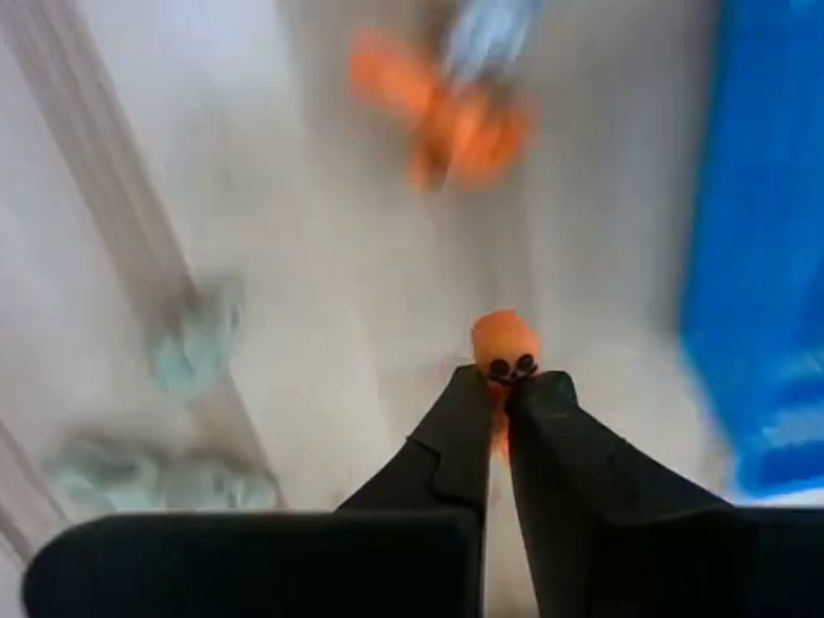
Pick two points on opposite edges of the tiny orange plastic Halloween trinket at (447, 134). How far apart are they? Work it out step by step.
Physical size ~ 4.7 cm
Edges: (355, 88), (508, 165)
Apparent size = sqrt((508 - 355)**2 + (165 - 88)**2) = 171 px
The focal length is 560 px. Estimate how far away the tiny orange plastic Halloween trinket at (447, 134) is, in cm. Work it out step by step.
Depth = focal length * physical size / apparent size = 560 * 4.7 / 171 = 15.4 cm
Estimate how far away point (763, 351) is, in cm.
14.3
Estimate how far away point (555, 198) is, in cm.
17.3
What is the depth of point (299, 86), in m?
0.15
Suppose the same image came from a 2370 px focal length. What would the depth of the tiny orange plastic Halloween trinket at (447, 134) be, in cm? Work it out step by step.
Depth = focal length * physical size / apparent size = 2370 * 4.7 / 171 = 65.1 cm
